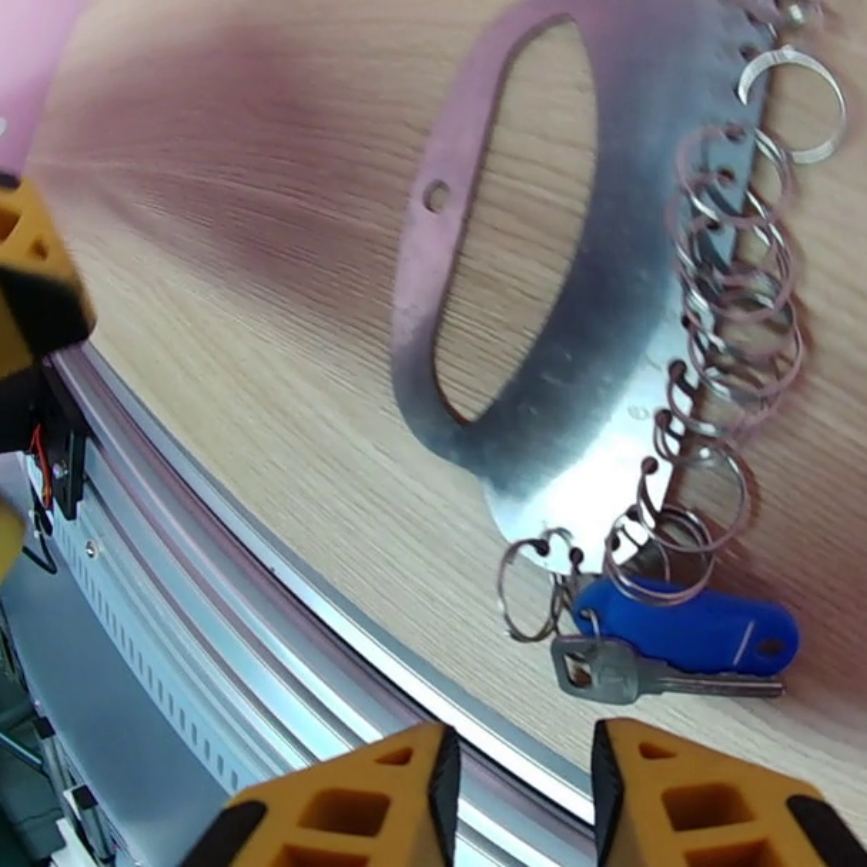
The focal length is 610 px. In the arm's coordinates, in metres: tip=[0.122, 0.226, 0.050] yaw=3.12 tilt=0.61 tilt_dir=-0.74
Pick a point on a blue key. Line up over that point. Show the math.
Blue key: pixel (690, 633)
Where the gripper would land: (606, 665)
Offset right in the picture ~ 0.018 m
Offset up in the picture ~ 0.010 m
Picture right, in the arm's axes = (cos(yaw), sin(yaw)) = (cos(3.12), sin(3.12)) = (-1.000, 0.022)
Picture up, in the arm's axes = (-sin(yaw), cos(yaw)) = (-0.022, -1.000)
Move = offset right * picture right + offset up * picture up = 0.018 * (-1.000, 0.022) + 0.010 * (-0.022, -1.000) = (-0.018, -0.010) m
Goal = tip + move = (0.122, 0.226) + (-0.018, -0.010) = (0.104, 0.216) m
Length of the move = sqrt((-0.018)**2 + (-0.010)**2) = 0.021 m
Lined up before the move (within 0.02 m)? 0.021 >= 0.02, so no
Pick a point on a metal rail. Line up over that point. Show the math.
Metal rail: pixel (283, 612)
Where the gripper would land: (606, 665)
Offset right in the picture ~ -0.117 m
Offset up in the picture ~ -0.014 m, after correcting for the viewing angle (in raw pixels, the point is above the landing spot)
Picture right, in the arm's axes = (cos(yaw), sin(yaw)) = (cos(3.12), sin(3.12)) = (-1.000, 0.022)
Picture up, in the arm's axes = (-sin(yaw), cos(yaw)) = (-0.022, -1.000)
Move = offset right * picture right + offset up * picture up = -0.117 * (-1.000, 0.022) + (-0.014) * (-0.022, -1.000) = (0.117, 0.011) m
Goal = tip + move = (0.122, 0.226) + (0.117, 0.011) = (0.239, 0.237) m
Length of the move = sqrt(0.117**2 + 0.011**2) = 0.118 m
Lined up before the move (within 0.02 m)? 0.118 >= 0.02, so no
